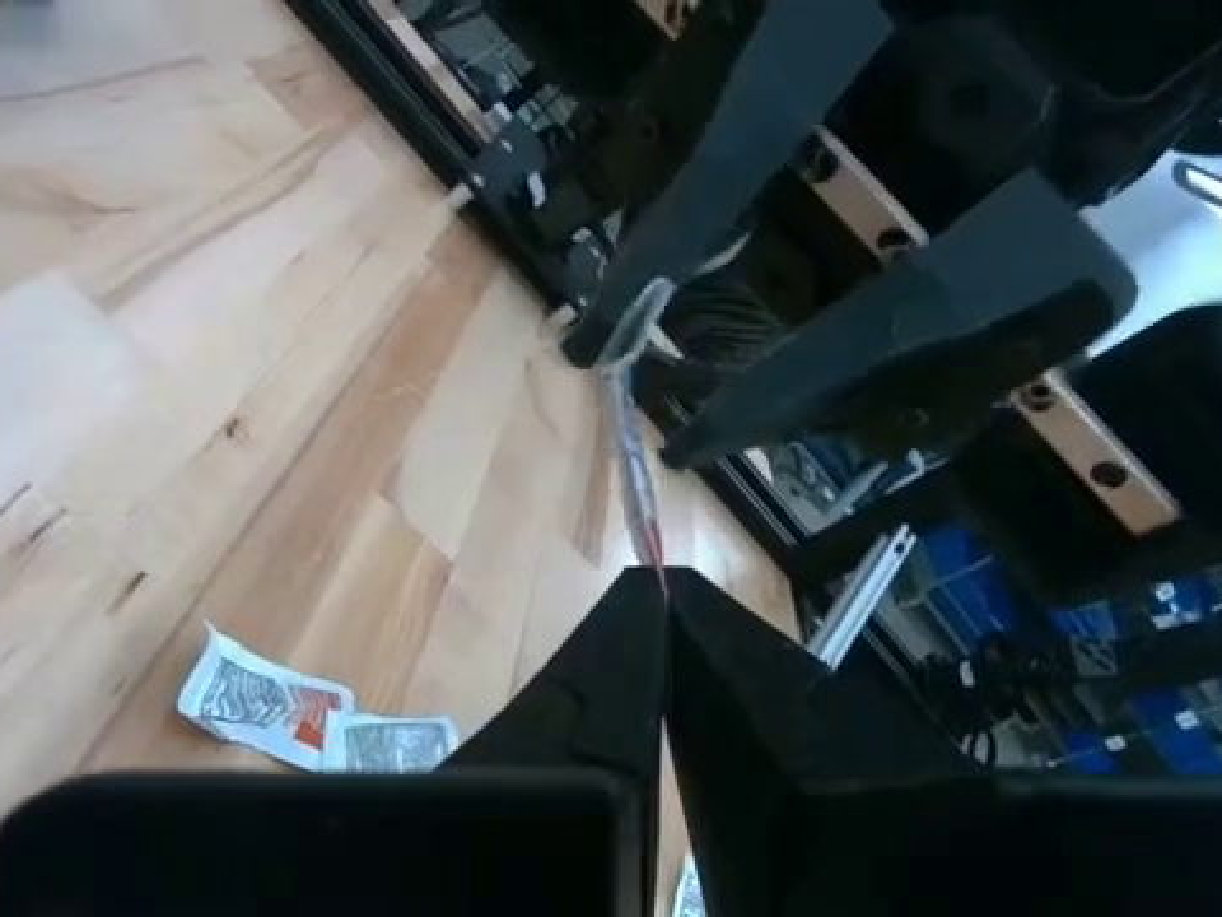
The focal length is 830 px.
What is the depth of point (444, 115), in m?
0.57
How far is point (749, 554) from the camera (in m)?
0.66
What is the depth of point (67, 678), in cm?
20.0
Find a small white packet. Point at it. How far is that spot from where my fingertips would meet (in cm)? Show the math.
Where the fingertips would meet: pixel (665, 610), depth ≈ 11.0 cm
Small white packet: pixel (263, 704), depth ≈ 23.4 cm
Forward = object depth - fingertip depth = 23.4 - 11.0 = 12.4 cm
Right of the fingertips ≈ -10.3 cm
Down from the fingertips ≈ 4.9 cm
Total distance = sqrt(forward^2 + right^2 + down^2) = sqrt(12.4^2 + (-10.3)^2 + 4.9^2) = 16.8 cm
